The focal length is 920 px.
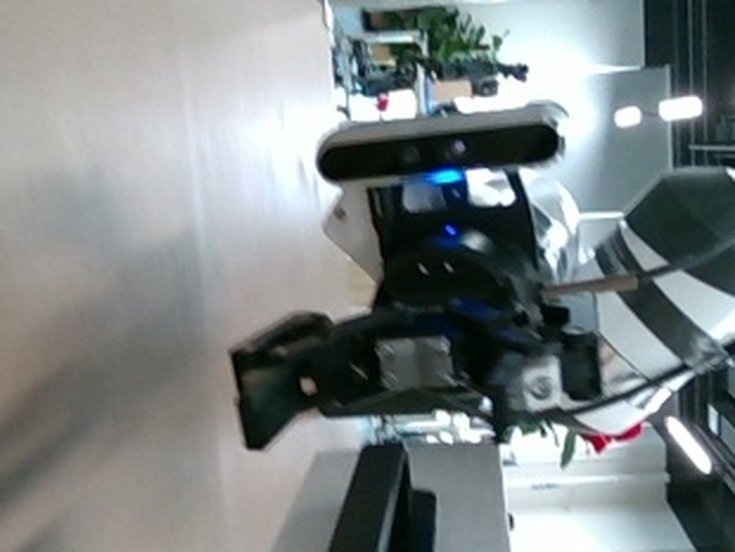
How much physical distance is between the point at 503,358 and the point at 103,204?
223mm

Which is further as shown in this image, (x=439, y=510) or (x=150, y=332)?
(x=150, y=332)

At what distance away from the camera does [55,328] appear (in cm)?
41.4

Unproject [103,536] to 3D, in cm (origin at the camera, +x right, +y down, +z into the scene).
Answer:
(-12.7, 12.6, 44.8)

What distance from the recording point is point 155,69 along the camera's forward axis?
57.3 cm

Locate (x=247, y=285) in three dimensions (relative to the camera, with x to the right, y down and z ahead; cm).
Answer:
(-9.9, 0.8, 77.8)

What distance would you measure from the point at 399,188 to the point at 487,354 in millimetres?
82

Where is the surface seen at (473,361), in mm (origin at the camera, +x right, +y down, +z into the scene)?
(46, 37, 398)

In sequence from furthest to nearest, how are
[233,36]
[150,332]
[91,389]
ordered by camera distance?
[233,36]
[150,332]
[91,389]

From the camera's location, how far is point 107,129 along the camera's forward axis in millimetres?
491

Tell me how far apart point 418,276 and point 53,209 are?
16.7 centimetres

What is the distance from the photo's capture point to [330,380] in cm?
40.4

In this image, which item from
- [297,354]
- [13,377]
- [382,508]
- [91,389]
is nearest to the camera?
[382,508]

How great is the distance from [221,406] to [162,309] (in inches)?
5.60

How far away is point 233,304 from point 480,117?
15.06 inches

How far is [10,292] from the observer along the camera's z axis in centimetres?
37.7

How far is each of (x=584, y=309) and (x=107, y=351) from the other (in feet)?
0.787

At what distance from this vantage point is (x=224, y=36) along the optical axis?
0.757 m

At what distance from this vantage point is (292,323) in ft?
1.405

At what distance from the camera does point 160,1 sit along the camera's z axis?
59.3 cm

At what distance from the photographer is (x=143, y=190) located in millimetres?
539

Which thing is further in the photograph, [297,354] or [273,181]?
[273,181]
